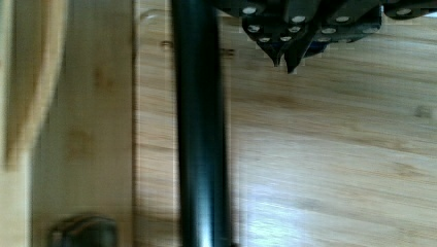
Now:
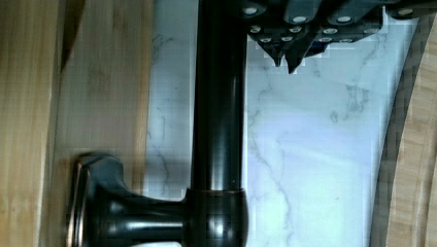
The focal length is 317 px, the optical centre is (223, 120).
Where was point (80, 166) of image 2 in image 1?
on the gripper
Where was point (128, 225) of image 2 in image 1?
out of view
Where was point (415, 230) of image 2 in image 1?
out of view
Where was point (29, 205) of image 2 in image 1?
out of view
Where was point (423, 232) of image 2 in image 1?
out of view
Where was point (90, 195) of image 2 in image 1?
moved
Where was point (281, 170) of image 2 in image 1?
out of view
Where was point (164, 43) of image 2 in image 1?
out of view
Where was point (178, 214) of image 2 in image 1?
out of view
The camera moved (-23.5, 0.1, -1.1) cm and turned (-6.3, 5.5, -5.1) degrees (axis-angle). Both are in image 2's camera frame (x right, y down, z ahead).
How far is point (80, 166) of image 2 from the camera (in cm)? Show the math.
Match in image 1: it moves with the camera, so can't triangulate
Depth ~ 10.6 cm
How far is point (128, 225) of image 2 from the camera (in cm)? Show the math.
Match in image 1: out of view, so can't triangulate
Depth ~ 10.8 cm
